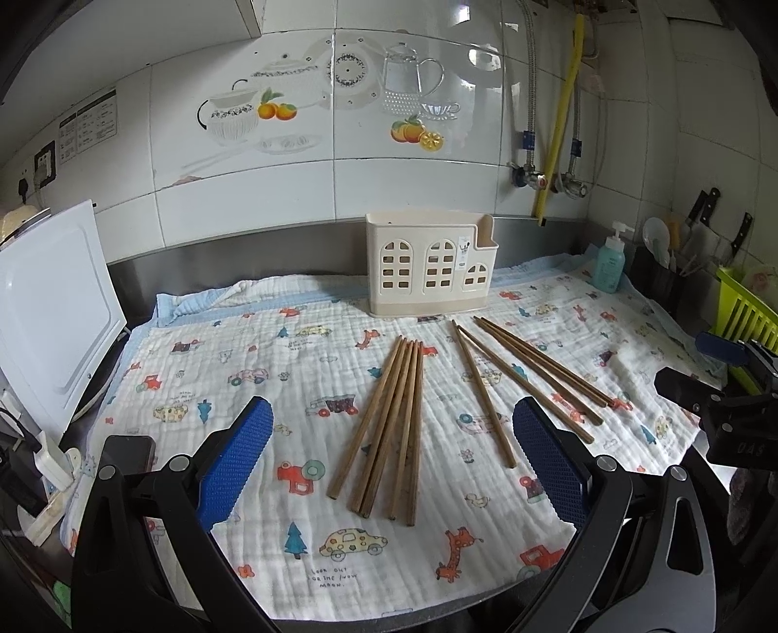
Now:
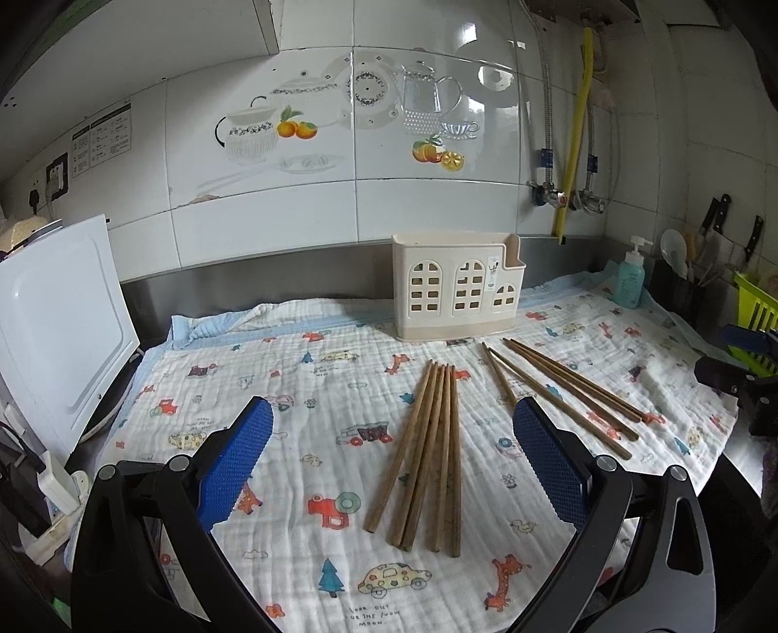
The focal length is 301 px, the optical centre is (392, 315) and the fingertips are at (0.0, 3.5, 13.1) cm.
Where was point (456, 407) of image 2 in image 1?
[421, 383]
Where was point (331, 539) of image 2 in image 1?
[296, 504]
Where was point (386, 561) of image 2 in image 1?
[346, 526]
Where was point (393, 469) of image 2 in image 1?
[356, 439]
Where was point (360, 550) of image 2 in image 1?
[322, 515]
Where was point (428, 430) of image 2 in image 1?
[392, 403]
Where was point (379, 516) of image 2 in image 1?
[341, 483]
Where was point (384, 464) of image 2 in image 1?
[349, 435]
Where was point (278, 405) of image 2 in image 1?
[254, 378]
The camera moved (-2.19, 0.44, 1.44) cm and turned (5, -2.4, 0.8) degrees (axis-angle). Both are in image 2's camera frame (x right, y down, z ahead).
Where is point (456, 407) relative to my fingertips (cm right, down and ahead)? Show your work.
Same point in image 1: (421, 383)
Lens distortion: too large to triangulate
Depth by eye ≈ 30.4 cm
Right of the camera ≈ 6.8 cm
Down from the camera ≈ 9.8 cm
From the fingertips = (right, down, depth) − fingertips = (6.8, 9.8, 30.4) − (0.0, 3.5, 13.1) = (6.8, 6.3, 17.3) cm
Between the fingers? no
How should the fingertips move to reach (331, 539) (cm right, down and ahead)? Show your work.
Same point in image 1: (296, 504)
Lens distortion: too large to triangulate
Depth by eye ≈ 17.7 cm
Right of the camera ≈ -4.6 cm
Down from the camera ≈ 17.0 cm
From the fingertips = (right, down, depth) − fingertips = (-4.6, 17.0, 17.7) − (0.0, 3.5, 13.1) = (-4.6, 13.5, 4.6) cm
Between the fingers? no
